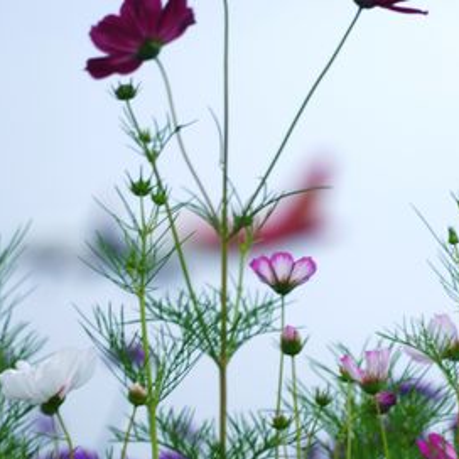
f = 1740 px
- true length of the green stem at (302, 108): 14 cm
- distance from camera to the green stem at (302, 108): 109 cm
